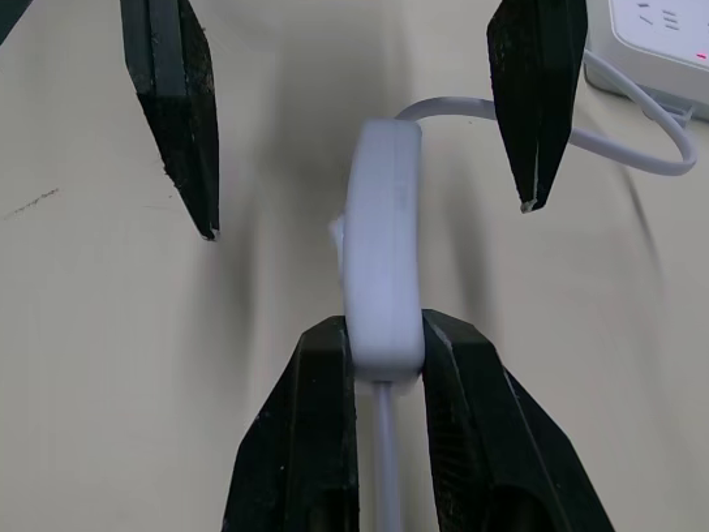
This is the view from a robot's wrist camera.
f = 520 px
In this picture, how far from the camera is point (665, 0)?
Approx. 28.3 cm.

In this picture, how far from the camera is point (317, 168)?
Approx. 20.6 cm.

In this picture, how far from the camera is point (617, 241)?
Approx. 21.9 cm.

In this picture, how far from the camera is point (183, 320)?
Approx. 16.4 cm.

